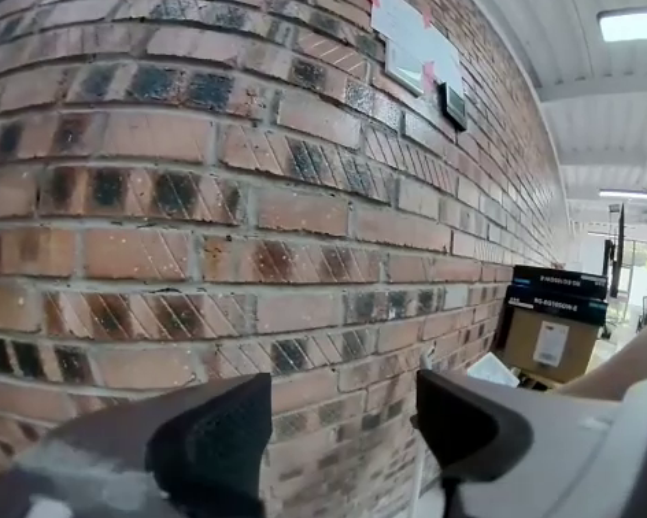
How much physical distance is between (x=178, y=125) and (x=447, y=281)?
0.49 metres

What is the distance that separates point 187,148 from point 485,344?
0.88m

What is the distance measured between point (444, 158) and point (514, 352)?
29.23 inches

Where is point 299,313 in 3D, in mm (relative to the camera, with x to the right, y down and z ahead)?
(-29, 65, 246)

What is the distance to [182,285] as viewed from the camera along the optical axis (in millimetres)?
187

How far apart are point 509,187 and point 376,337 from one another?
70.5 cm

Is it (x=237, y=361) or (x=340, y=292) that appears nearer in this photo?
(x=237, y=361)

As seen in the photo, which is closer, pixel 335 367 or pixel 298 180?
pixel 298 180

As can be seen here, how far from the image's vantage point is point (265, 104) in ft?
0.66

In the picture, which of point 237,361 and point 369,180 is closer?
point 237,361

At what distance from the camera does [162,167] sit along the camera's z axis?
0.17m

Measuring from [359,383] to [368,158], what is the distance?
34.5cm

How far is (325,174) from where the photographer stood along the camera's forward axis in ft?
0.80

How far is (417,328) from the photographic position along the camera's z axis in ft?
1.16

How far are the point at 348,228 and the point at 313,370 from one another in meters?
0.20

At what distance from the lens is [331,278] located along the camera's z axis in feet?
0.86

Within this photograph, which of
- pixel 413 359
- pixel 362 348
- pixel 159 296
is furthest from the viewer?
pixel 413 359

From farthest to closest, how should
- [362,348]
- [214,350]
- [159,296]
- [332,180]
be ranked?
[362,348], [332,180], [214,350], [159,296]

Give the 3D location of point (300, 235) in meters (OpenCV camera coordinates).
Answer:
(-0.026, -0.028, 0.238)

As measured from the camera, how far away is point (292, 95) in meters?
0.21

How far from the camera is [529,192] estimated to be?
696 millimetres

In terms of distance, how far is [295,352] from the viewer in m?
0.25

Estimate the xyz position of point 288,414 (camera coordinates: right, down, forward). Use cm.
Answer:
(-5.3, 21.7, 24.9)
